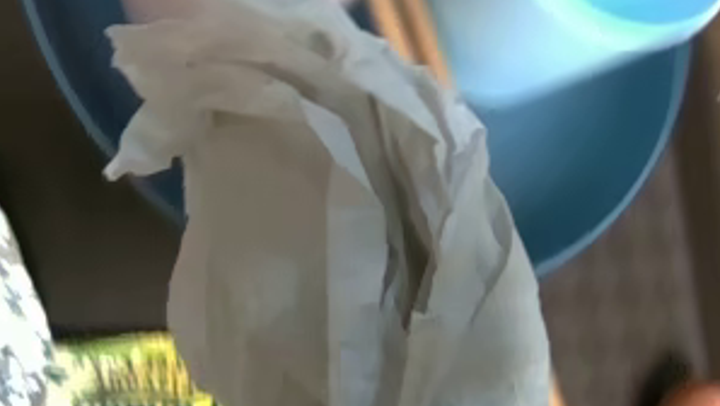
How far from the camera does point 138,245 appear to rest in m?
0.232

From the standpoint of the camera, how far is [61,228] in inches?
8.89

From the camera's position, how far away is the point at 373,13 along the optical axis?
0.237 m

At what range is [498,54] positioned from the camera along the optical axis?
230mm

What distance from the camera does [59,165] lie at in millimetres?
230

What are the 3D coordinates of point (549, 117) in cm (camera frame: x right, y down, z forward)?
(6.4, -2.8, 26.5)

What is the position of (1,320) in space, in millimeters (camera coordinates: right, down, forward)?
(-90, 30, 195)

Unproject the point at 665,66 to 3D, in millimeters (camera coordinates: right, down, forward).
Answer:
(98, -43, 252)

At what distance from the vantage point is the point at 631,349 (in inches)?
11.04

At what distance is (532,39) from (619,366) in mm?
129

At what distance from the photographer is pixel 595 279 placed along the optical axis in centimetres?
28.2

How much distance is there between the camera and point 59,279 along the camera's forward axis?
22.3 cm

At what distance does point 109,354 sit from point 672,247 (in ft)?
0.676

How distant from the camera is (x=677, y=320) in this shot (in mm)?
290
